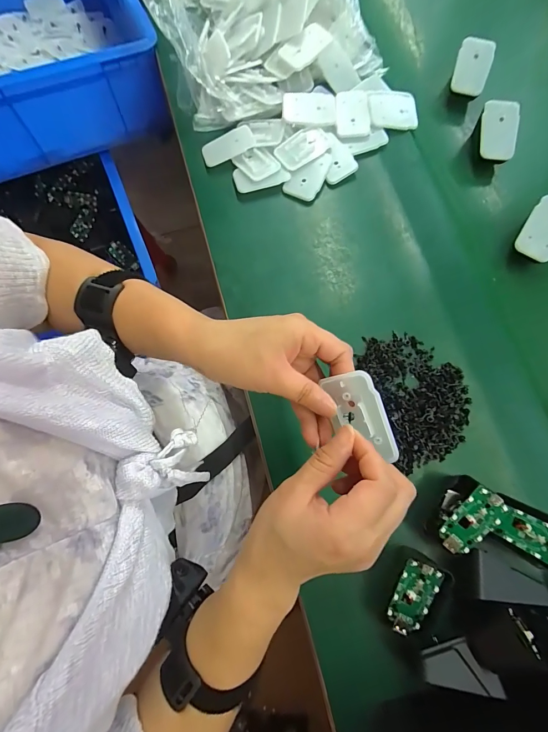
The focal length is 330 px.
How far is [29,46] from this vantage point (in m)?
0.575

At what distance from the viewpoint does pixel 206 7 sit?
473 mm

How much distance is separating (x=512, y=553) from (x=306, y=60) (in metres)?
0.586

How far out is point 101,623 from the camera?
0.165m

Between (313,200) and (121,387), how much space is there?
33.3 centimetres

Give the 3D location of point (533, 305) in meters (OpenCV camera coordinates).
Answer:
(0.303, -0.070, 0.390)

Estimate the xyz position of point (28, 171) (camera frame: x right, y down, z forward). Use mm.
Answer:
(-414, -327, 562)

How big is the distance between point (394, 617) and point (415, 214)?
0.425 meters

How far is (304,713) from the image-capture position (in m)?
0.545

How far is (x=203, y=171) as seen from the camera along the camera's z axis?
430 mm

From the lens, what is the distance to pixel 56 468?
0.176 m

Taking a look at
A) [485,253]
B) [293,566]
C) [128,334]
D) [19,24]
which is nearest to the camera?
[293,566]

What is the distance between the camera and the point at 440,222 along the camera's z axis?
15.89 inches

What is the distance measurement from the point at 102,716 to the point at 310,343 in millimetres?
231

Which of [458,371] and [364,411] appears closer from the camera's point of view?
[364,411]

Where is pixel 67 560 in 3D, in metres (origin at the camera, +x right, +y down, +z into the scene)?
(-0.104, 0.098, 0.166)

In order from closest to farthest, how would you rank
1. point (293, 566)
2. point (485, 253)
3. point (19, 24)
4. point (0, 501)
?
point (0, 501) → point (293, 566) → point (485, 253) → point (19, 24)

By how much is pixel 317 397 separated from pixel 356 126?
0.379m

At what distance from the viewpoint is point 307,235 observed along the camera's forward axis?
0.406 m

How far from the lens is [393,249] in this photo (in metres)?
0.400

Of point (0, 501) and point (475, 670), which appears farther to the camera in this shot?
point (475, 670)

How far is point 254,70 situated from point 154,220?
904 mm

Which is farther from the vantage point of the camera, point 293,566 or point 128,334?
point 128,334
